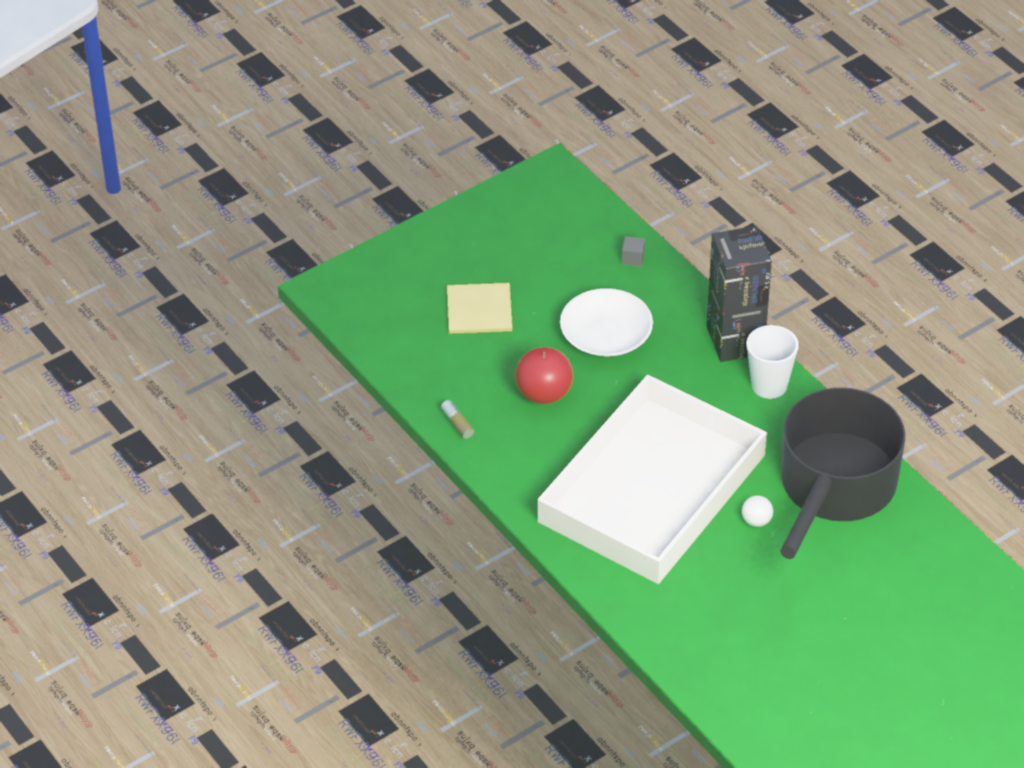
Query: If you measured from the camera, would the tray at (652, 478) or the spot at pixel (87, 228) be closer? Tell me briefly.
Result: The tray at (652, 478), by the look of it.
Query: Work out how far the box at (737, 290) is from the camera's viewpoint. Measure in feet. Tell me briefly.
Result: About 14.2 ft.
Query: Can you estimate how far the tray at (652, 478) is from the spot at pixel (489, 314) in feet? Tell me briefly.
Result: 1.3 ft
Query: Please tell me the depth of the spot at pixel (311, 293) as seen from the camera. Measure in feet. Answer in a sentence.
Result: I'd estimate 14.9 ft.
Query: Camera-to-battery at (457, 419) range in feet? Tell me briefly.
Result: Approximately 14.2 ft.
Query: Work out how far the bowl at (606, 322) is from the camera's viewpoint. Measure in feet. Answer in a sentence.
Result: The bowl at (606, 322) sits about 14.7 ft away.
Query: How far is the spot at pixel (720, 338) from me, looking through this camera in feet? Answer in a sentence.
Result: The depth is 14.4 ft.
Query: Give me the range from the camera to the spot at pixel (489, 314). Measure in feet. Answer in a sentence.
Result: I'd say 14.7 ft.
